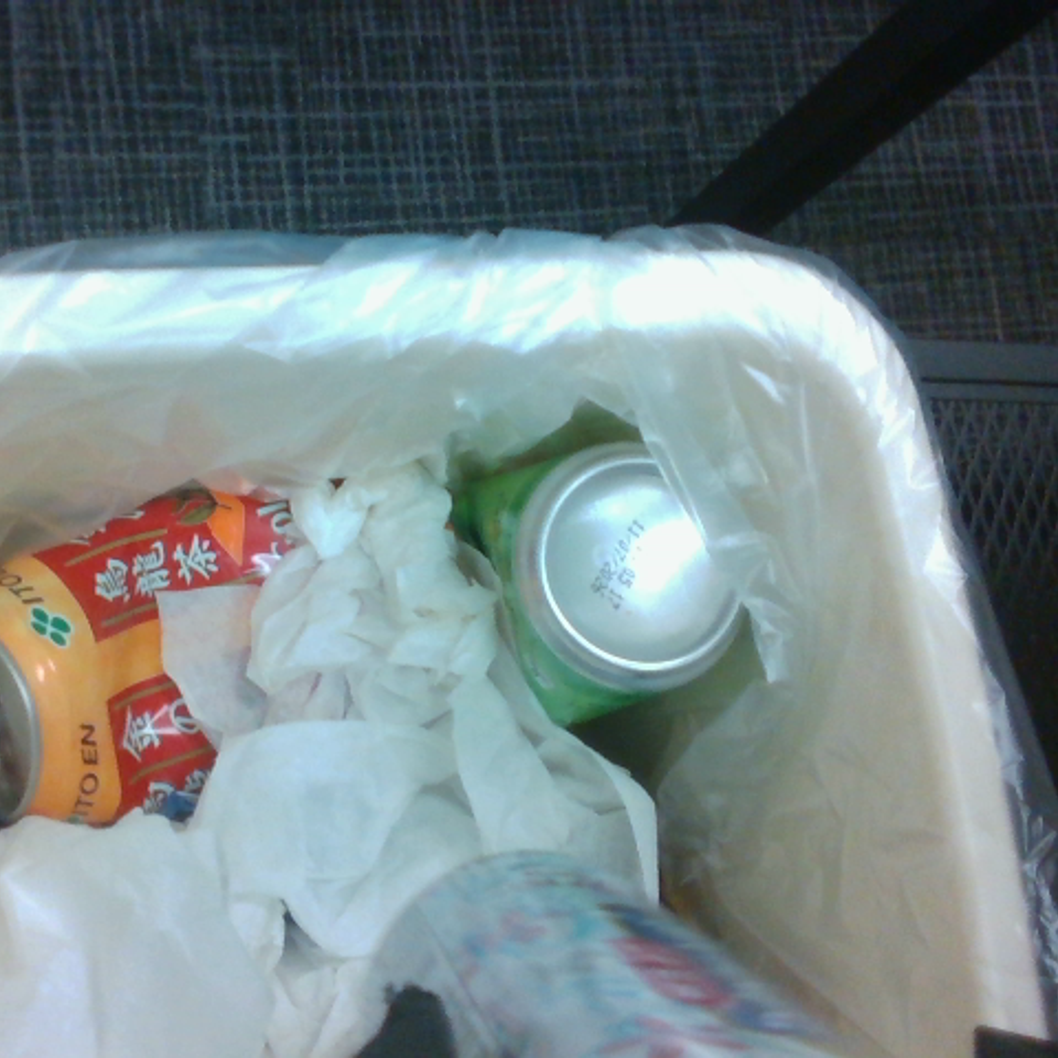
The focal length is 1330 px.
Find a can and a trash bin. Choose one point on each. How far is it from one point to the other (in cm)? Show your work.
Can: at (622, 611), depth ≈ 33.6 cm
Trash bin: at (858, 838), depth ≈ 33.4 cm
Difference across the image ≈ 8.0 cm
Depth difference = 33.6 − 33.4 = 0.2 cm
Total distance = √(difference across the image² + depth difference²) = √(8.0² + 0.2²) = 8.0 cm
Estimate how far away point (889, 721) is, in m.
0.316
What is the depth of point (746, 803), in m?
0.379
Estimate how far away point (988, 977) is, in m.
0.299
